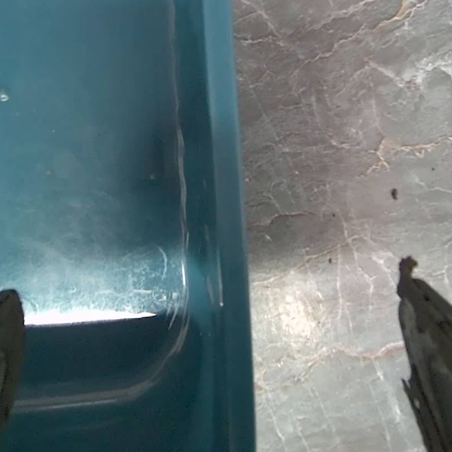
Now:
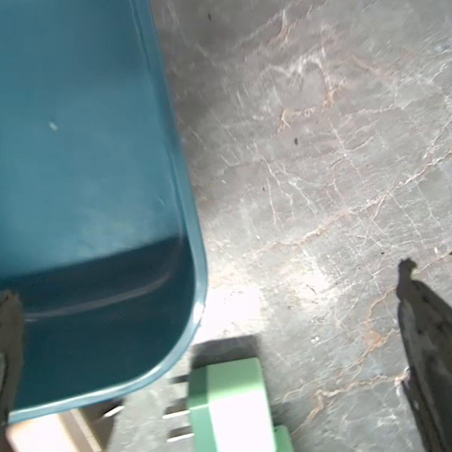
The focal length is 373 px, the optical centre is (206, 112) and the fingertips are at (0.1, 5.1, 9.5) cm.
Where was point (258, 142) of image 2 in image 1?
[334, 184]
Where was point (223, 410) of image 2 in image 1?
out of view
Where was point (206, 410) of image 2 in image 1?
out of view
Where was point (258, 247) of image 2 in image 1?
[305, 352]
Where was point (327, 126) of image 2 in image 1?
[448, 179]
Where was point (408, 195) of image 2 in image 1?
out of view
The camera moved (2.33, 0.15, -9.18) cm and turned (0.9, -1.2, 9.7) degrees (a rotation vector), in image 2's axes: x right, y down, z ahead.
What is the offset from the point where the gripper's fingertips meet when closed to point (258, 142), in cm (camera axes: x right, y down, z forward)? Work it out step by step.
Same point in image 1: (334, 184)
Lens distortion: small
With the camera's turn undone = (334, 184) rotated by (-0.9, 1.2, -9.7) degrees = (354, 167)
Disparity in x = 354 − 258 = 96 px
Pixels from centre = 354 − 206 = 148 px
Depth = (focal length × move right − pixels from centre × move ahead) / disparity = (373 × 2.33 − 148 × (-9.18)) / 96 = (869.09 − (-1358.64)) / 96 = 2227.73 / 96 = 23.2 cm
Right of the camera = (x − centre x) × depth / focal length = (258 − 206) × 23.2 / 373 = 3.2 cm
Down from the camera = (y − centre y) × depth / focal length = (142 − 112) × 23.2 / 373 = 1.9 cm
From the fingertips = (right, down, depth) − fingertips = (3.2, 1.9, 23.2) − (0.1, 5.1, 9.5) = (3.1, -3.2, 13.7) cm
Is that point where the fingertips would close? no
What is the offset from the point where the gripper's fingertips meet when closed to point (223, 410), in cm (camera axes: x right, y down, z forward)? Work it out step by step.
Same point in image 1: out of view, so can't triangulate
Depth ≈ 20.8 cm
Right of the camera ≈ 0.9 cm
Down from the camera ≈ 15.6 cm
From the fingertips = (right, down, depth) − fingertips = (0.9, 15.6, 20.8) − (0.1, 5.1, 9.5) = (0.8, 10.5, 11.3) cm
Is that point where the fingertips would close? no
